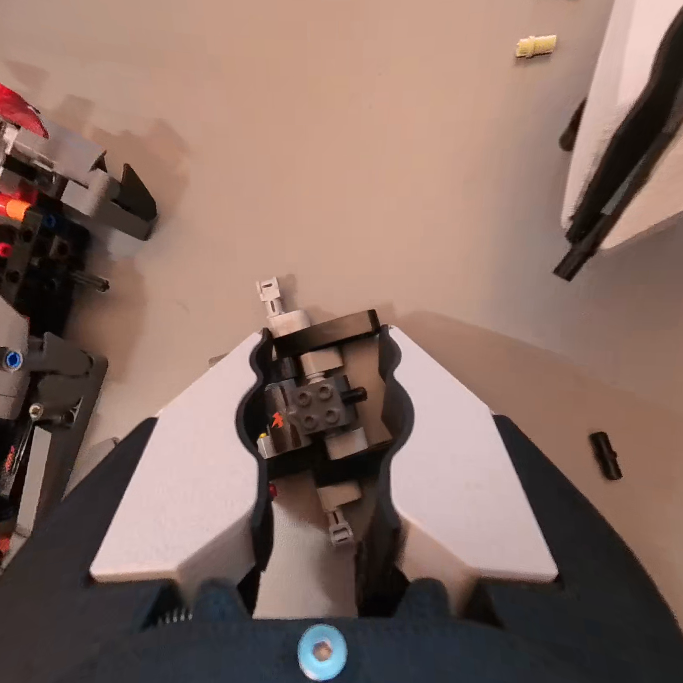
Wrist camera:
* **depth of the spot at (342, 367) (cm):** 16
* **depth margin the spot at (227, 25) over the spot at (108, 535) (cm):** 11
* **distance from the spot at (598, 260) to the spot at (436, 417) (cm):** 10
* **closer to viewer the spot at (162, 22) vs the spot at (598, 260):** spot at (598, 260)
